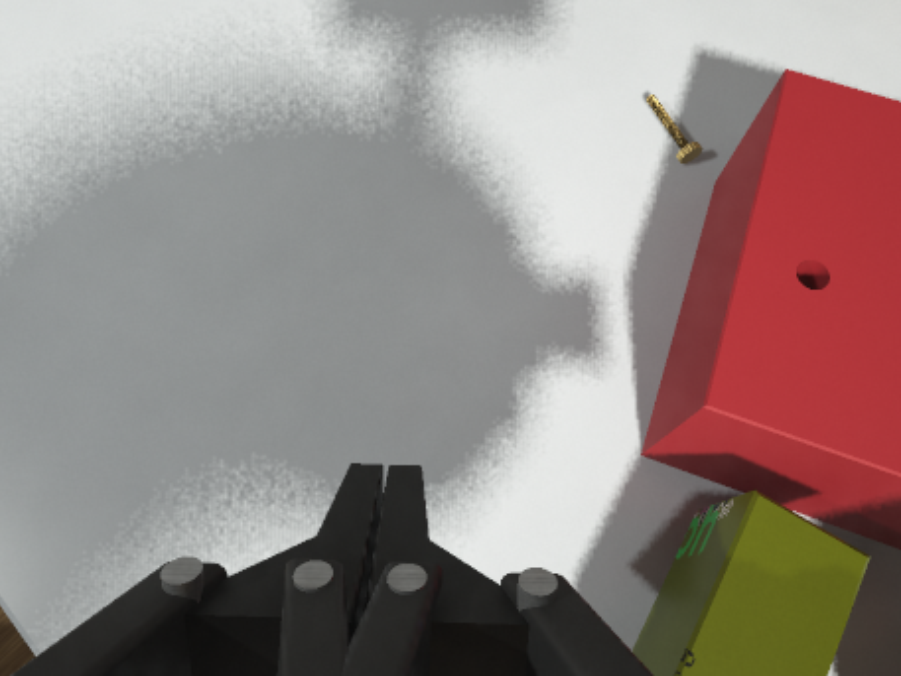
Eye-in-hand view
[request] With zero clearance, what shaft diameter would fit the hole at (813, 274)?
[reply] 0.7 cm
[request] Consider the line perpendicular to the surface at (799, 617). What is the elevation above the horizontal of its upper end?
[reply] 90°
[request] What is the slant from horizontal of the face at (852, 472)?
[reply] 90°
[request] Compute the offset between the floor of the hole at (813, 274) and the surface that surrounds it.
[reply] 0.7 cm
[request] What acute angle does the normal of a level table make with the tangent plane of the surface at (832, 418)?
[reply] 90°
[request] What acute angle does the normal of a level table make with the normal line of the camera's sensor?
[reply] 20°
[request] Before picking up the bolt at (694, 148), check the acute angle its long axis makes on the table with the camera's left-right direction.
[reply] 65°
